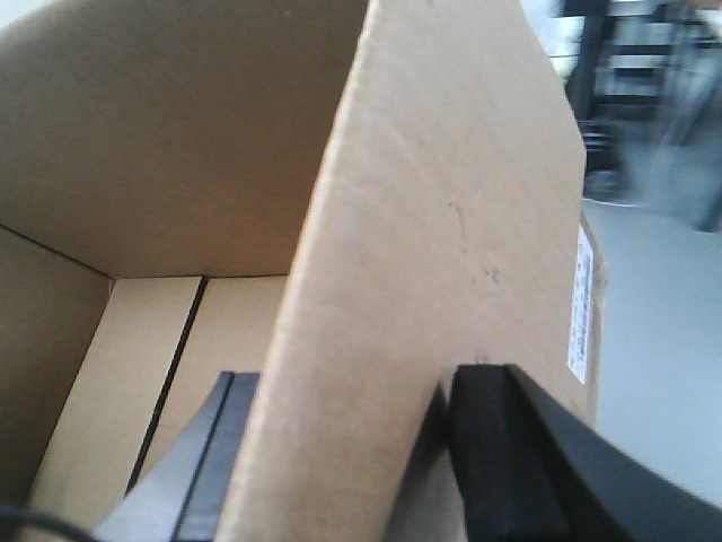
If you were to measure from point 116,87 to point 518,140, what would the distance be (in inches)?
5.82

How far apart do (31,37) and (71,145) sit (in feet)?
0.278

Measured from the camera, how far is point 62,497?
1.226ft

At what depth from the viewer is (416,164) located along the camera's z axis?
10.6cm

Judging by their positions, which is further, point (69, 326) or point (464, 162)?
point (69, 326)

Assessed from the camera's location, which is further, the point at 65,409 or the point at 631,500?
the point at 65,409

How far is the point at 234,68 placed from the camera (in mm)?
189

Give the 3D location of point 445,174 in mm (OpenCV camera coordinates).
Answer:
(18, -16, 116)

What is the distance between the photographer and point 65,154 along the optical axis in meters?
0.280

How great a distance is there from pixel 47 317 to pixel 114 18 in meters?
0.293

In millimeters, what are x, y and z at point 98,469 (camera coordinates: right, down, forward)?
(-172, 142, 372)

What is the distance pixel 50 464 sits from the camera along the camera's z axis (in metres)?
0.393

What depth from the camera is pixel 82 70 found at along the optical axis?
0.659ft

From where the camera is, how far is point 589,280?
0.237 meters

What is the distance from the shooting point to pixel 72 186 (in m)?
0.321

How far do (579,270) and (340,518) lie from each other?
167mm

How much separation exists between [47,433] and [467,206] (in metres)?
0.396

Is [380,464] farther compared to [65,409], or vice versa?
[65,409]

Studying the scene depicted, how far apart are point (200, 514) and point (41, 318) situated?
15.32 inches

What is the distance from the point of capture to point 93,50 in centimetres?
19.1

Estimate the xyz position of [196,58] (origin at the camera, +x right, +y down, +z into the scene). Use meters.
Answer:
(-0.054, -0.066, 0.188)

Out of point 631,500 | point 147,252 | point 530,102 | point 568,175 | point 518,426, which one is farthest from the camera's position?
point 147,252

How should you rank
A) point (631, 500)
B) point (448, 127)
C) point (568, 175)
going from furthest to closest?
1. point (568, 175)
2. point (448, 127)
3. point (631, 500)
